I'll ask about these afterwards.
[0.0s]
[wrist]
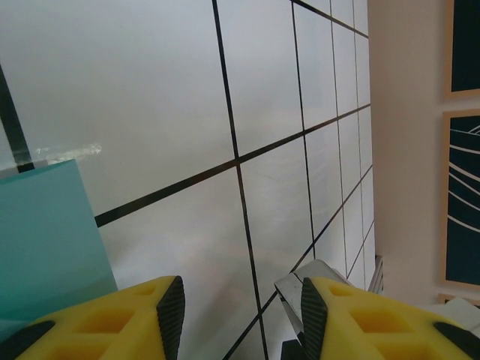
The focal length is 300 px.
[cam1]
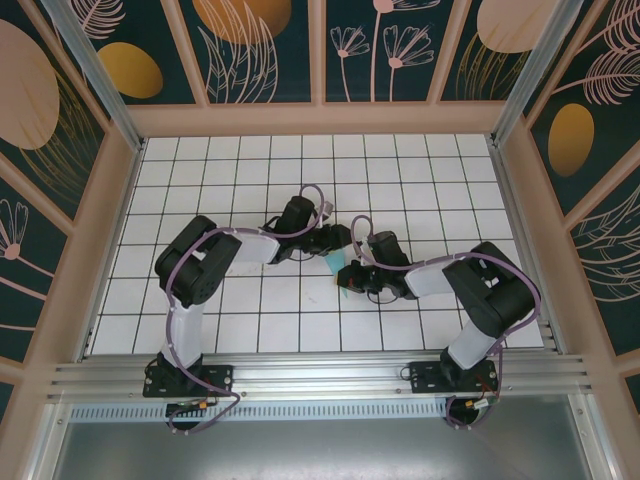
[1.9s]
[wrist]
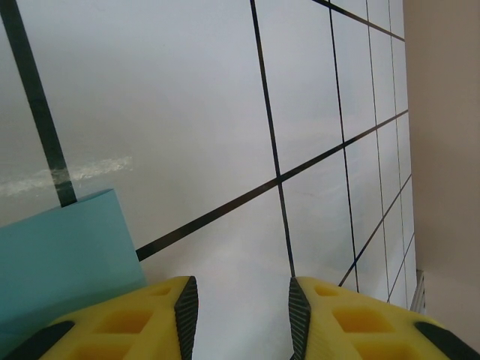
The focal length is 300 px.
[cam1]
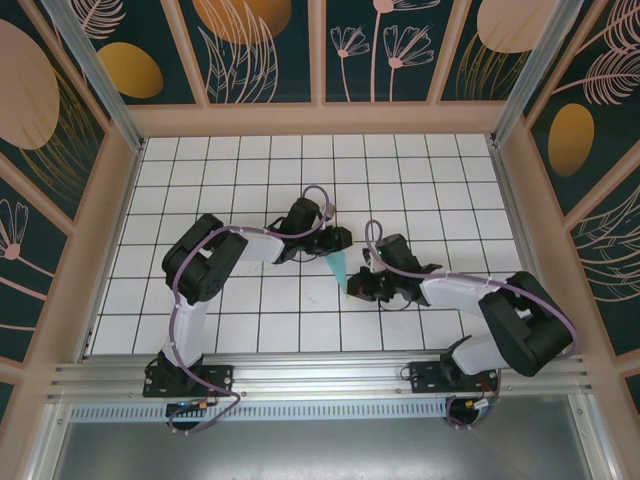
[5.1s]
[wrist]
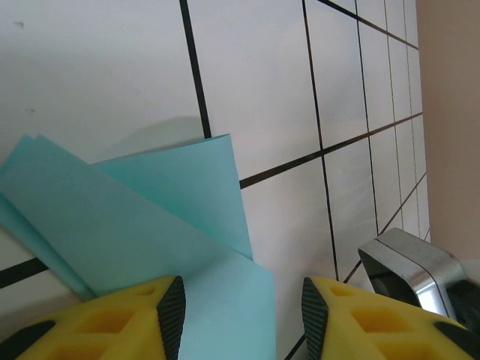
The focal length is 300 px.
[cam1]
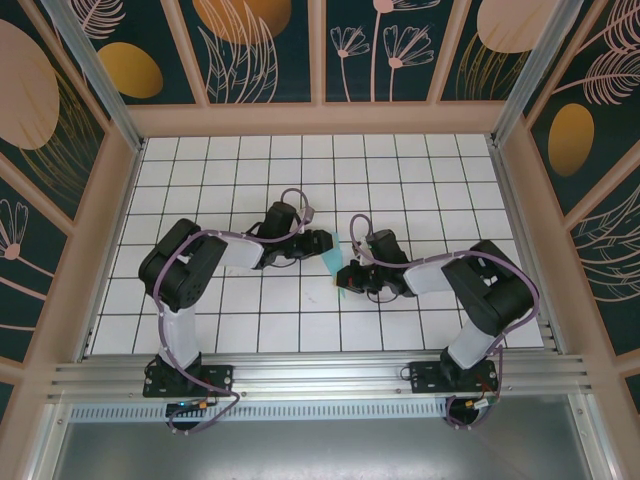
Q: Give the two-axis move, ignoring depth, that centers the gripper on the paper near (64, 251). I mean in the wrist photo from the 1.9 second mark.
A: 4.5 cm left, 2.4 cm up.
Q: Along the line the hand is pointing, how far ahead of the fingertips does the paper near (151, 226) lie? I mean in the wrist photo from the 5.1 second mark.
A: About 1.1 cm.
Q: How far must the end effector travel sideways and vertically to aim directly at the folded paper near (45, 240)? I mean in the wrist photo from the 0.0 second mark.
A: 5.6 cm left, 2.0 cm up.
